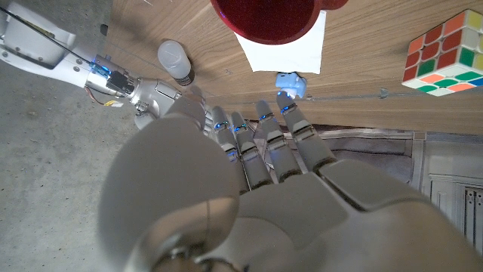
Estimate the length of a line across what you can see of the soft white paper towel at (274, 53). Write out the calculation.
Real size ≈ 15.6 cm
Opposite edges: (248, 61), (322, 41)
Apparent size = √((322 - 248)² + (61 - 41)²) = 77 px
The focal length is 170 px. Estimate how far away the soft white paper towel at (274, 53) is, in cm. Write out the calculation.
Distance = focal length × real size / apparent size = 170 × 15.6 / 77 = 34.4 cm
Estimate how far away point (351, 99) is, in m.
0.432
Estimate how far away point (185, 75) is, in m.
0.413
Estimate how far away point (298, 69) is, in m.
0.363
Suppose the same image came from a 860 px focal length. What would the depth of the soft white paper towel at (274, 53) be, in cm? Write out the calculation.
Distance = focal length × real size / apparent size = 860 × 15.6 / 77 = 174.2 cm
